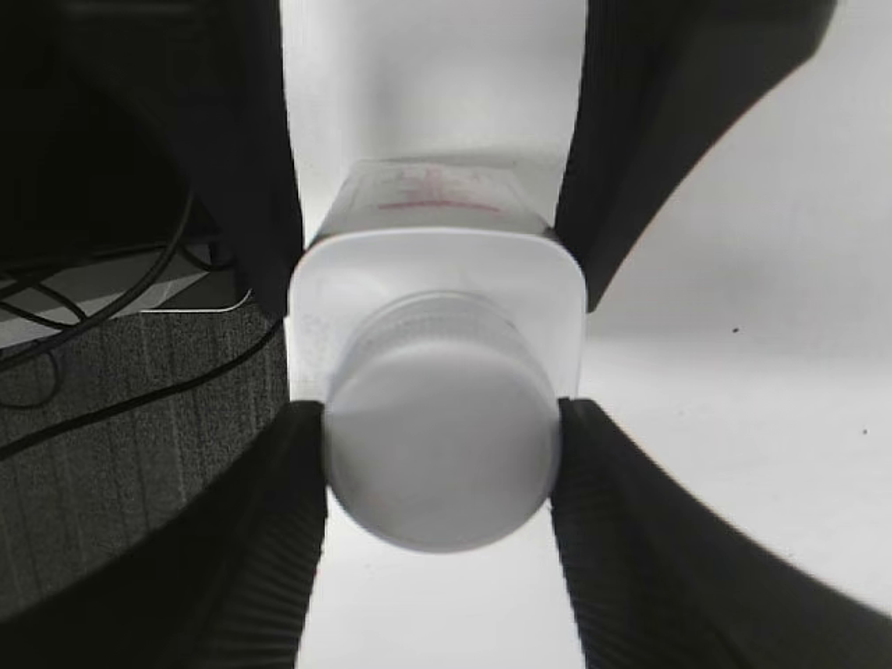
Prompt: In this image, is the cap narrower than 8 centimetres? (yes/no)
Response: Yes

